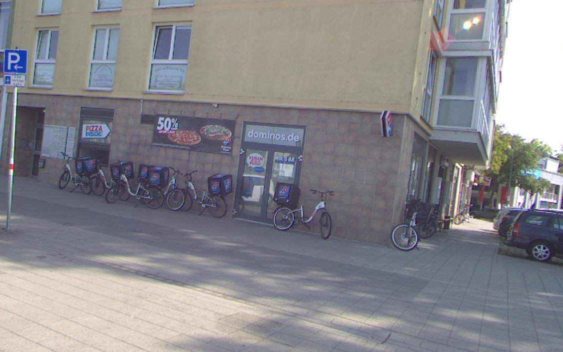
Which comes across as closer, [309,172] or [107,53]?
[309,172]

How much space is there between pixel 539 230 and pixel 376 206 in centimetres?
590

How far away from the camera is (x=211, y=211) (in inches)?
556

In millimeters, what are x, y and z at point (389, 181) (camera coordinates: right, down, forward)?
(2684, 131, 12936)

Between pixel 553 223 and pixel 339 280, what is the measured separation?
10.5 m

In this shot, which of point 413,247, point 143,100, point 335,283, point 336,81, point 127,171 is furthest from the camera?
point 143,100

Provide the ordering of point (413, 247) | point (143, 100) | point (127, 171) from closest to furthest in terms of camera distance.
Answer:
1. point (413, 247)
2. point (127, 171)
3. point (143, 100)

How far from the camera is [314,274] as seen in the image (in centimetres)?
827

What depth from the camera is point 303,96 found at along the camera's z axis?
45.3 feet

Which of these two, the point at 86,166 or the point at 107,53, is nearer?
the point at 86,166

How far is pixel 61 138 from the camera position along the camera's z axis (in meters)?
17.4

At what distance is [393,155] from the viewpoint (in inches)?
508

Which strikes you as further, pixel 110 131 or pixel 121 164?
pixel 110 131

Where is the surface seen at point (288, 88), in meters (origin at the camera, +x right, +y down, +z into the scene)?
(0.16, -2.34, 13.95)

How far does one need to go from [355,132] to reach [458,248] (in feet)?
16.3

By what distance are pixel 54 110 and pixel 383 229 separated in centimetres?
1257

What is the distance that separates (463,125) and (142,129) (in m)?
10.4

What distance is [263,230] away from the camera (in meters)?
13.0

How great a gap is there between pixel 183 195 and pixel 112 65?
5.64 metres

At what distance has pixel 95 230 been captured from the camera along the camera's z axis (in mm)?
9759

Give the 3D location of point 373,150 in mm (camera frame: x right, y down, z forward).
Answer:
(2312, -620, 13143)

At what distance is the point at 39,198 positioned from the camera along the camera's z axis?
13.4 m

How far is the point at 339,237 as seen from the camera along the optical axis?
43.7 ft
